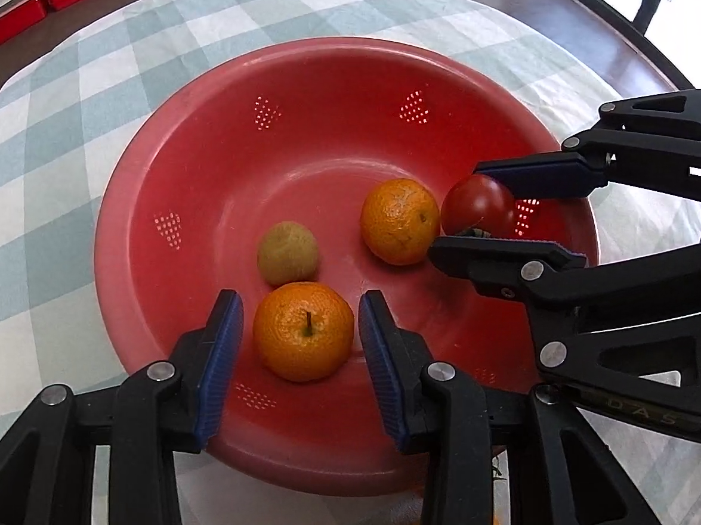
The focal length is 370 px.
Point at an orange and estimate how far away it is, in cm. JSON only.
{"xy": [303, 331], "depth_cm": 12.6}
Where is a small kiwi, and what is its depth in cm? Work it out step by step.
Pixel: (287, 254)
Edge pixels: (256, 259), (318, 246)
Size in pixels = √((318 - 256)² + (259 - 246)²) = 63 px
Physical size ≈ 2.7 cm
Depth = focal length · physical size / size in pixels = 370 · 2.7 / 63 = 15.9 cm
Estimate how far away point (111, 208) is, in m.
0.13
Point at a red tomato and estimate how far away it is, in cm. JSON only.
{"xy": [478, 206], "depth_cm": 12.7}
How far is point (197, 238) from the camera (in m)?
0.17
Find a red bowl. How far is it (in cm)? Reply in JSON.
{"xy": [323, 112], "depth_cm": 19.5}
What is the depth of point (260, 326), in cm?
13.2
